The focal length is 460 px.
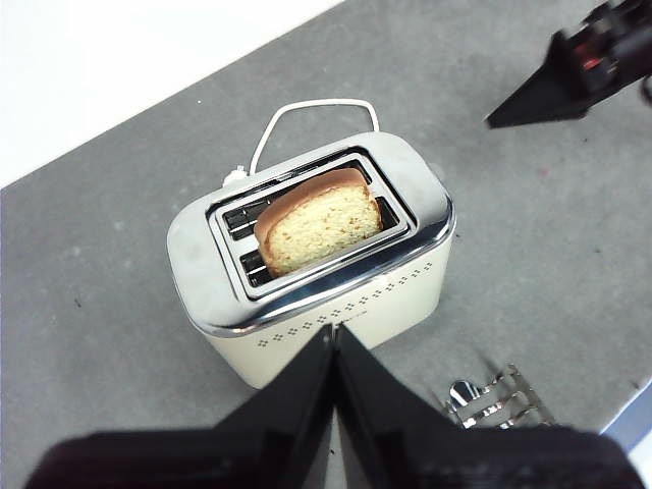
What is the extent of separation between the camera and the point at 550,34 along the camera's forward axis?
77.3cm

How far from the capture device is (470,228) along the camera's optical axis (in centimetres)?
59.3

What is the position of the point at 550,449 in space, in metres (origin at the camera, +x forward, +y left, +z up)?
(0.054, -0.025, -0.024)

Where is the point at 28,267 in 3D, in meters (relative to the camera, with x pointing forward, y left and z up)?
(0.638, 0.419, -0.030)

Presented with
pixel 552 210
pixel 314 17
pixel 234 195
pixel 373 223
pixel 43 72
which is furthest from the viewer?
pixel 314 17

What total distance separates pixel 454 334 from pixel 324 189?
0.255 m

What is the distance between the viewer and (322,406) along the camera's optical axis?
104 millimetres

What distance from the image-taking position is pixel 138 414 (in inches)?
20.27

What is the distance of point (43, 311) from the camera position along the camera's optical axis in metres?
0.598

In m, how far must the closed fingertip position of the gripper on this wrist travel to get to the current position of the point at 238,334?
0.246

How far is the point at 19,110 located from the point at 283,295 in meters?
0.558

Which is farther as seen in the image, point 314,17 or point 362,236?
point 314,17

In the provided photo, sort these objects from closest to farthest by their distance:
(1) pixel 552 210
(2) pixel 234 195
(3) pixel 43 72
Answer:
(2) pixel 234 195
(1) pixel 552 210
(3) pixel 43 72

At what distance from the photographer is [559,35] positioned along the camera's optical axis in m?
0.430

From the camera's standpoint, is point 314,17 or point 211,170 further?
point 314,17

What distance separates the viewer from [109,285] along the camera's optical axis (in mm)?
608

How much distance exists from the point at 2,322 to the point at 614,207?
2.608ft

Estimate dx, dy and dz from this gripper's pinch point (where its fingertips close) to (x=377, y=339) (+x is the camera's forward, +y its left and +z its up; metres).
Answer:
(0.360, -0.047, -0.074)

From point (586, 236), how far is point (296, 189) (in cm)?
39.4

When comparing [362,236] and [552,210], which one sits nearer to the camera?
[362,236]

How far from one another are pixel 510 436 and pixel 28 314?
0.685m

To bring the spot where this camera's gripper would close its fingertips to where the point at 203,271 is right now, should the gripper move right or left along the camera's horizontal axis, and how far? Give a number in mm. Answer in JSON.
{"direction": "left", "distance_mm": 109}

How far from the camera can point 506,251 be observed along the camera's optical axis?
572 millimetres

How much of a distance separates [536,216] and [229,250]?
0.403m

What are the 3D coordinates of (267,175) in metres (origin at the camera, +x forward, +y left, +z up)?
(0.436, 0.062, 0.066)

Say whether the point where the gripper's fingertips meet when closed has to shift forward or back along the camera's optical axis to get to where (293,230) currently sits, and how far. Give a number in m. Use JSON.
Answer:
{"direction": "forward", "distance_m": 0.240}

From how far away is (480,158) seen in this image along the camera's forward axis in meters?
0.652
